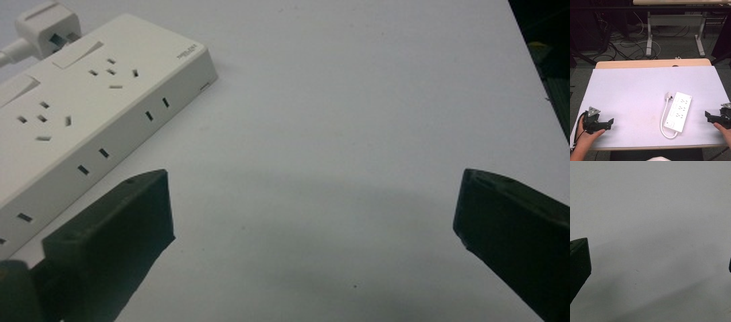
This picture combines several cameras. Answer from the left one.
depth of the spot at pixel column 193, row 155
Report lengths in mm.
Answer:
165
depth of the spot at pixel column 563, row 225
Report lengths in mm.
Answer:
60
depth of the power strip at column 86, row 114
Report lengths in mm.
Answer:
154
depth of the spot at pixel column 463, row 273
Report lengths in mm.
Answer:
121
depth of the plug at column 43, row 26
Report lengths in mm.
Answer:
197
depth of the spot at pixel column 273, row 178
Report lengths in mm.
Answer:
153
distance from the spot at pixel column 350, row 184 to the power strip at column 86, row 114? Report lengths in mm.
Answer:
143
